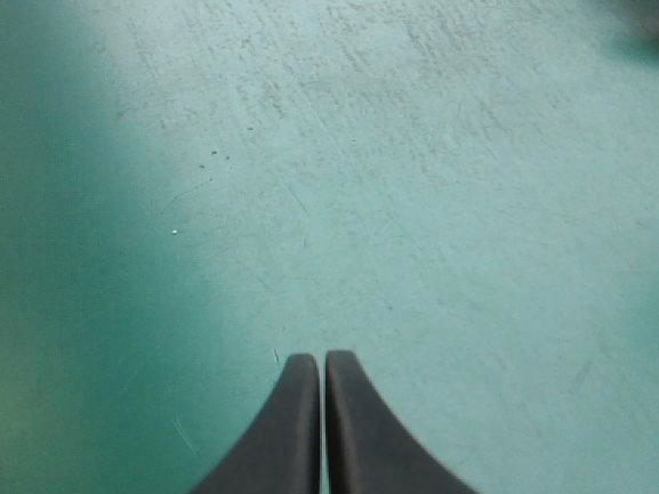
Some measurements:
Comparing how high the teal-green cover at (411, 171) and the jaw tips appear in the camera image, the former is higher.
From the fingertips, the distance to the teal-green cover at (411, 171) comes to 245 millimetres.
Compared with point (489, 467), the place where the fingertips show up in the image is higher.
